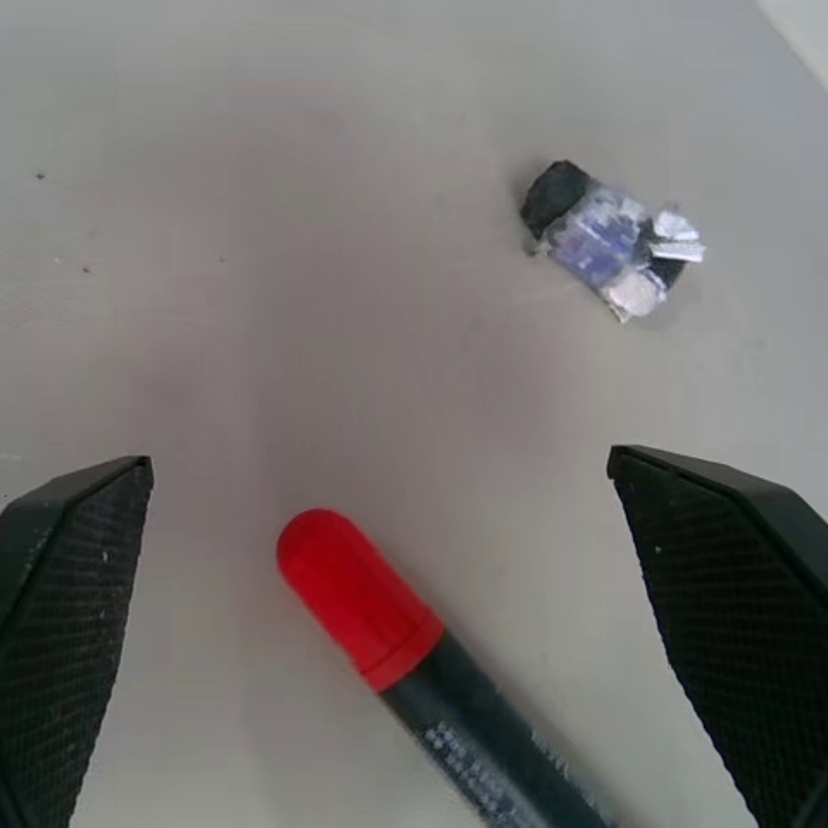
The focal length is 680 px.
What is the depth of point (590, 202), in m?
0.160
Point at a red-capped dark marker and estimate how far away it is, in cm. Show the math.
Pixel: (504, 768)
Edge pixels: (400, 718), (470, 657)
Size in the image = √((470 - 400)² + (718 - 657)²) = 93 px
True size ≈ 1.7 cm
Distance from the camera = focal length · true size / size in the image = 680 · 1.7 / 93 = 12.4 cm
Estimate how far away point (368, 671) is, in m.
0.124
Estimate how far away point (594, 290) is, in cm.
17.3
